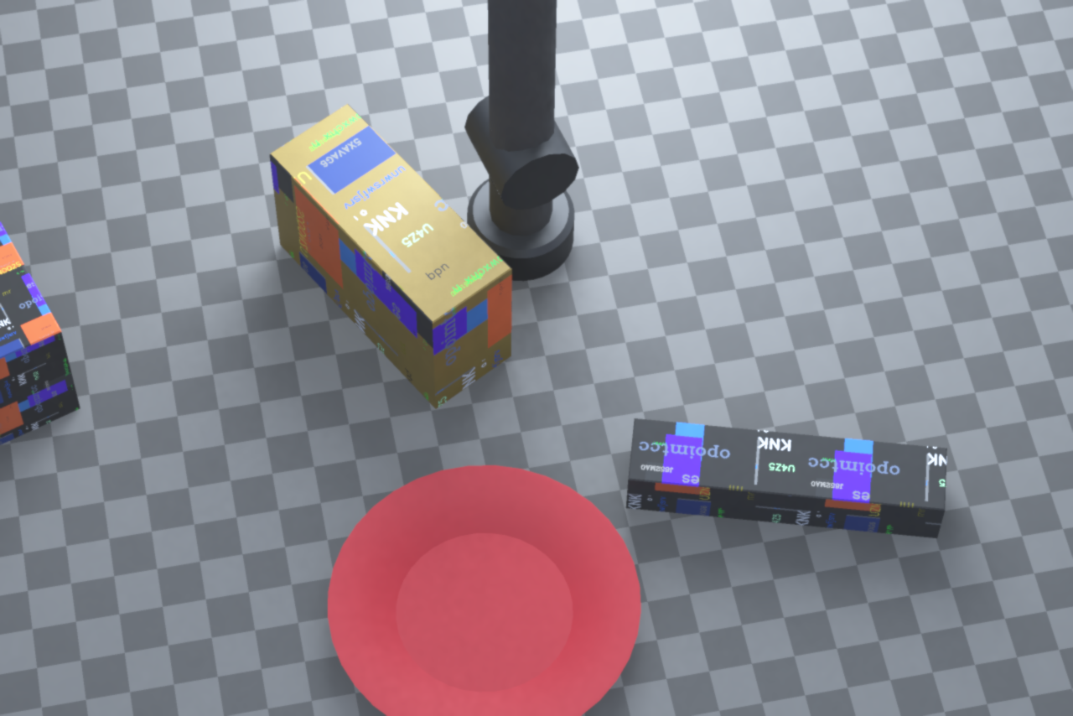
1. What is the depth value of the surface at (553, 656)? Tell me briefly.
Approximately 1.74 metres.
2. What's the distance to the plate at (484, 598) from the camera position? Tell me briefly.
1.76 metres or so.
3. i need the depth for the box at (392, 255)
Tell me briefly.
I'd estimate 1.77 metres.
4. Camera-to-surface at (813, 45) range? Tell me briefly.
Looks like 1.99 metres.
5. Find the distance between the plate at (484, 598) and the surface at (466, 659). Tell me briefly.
Looks like 0.04 metres.
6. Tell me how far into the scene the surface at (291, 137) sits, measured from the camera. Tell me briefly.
Roughly 1.95 metres.
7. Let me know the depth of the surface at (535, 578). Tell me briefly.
Somewhere near 1.77 metres.
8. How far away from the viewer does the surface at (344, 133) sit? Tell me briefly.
Maybe 1.82 metres.
